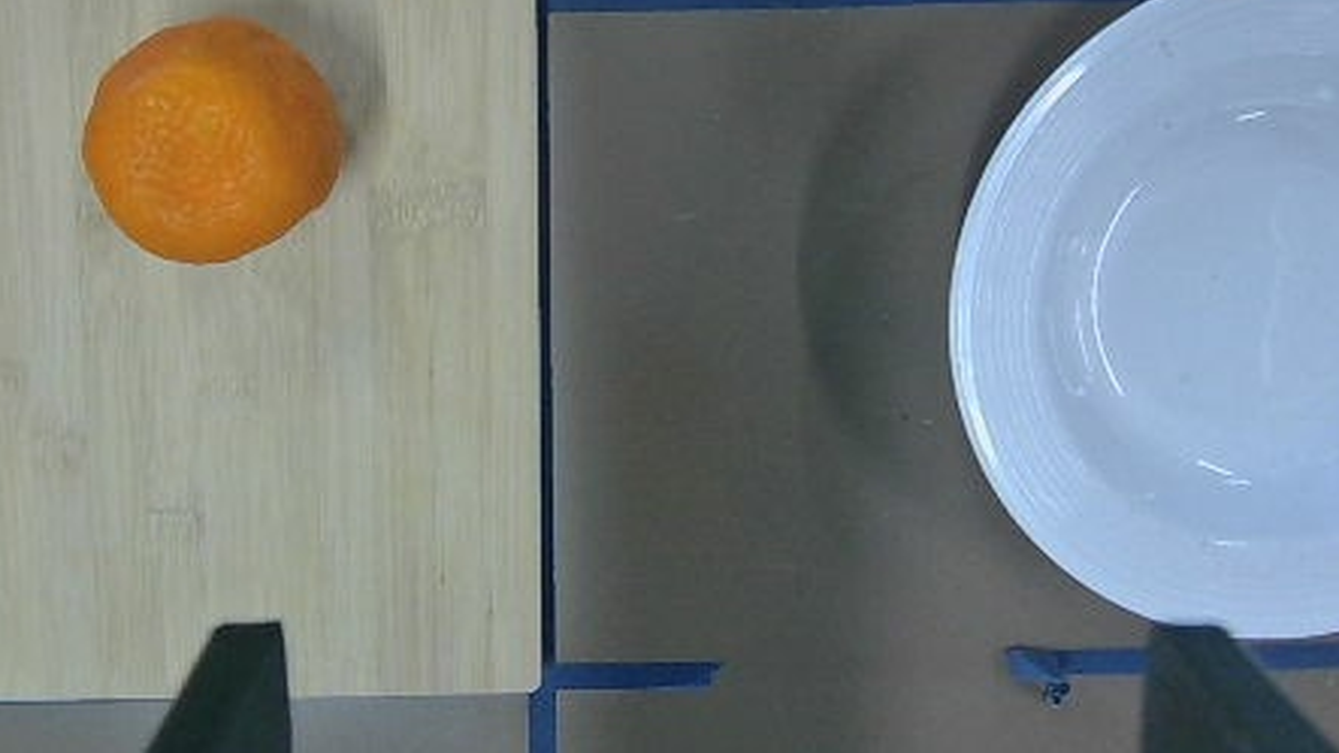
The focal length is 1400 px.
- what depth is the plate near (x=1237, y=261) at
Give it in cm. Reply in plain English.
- Measured from the camera, the plate near (x=1237, y=261) is 47.3 cm away.
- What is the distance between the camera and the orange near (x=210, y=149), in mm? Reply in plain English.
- The distance from the camera to the orange near (x=210, y=149) is 391 mm.
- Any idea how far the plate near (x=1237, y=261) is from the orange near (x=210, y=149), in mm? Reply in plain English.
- Straight-line distance, the plate near (x=1237, y=261) to the orange near (x=210, y=149): 339 mm.
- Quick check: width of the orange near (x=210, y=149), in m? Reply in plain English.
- The orange near (x=210, y=149) is approximately 0.073 m in width.
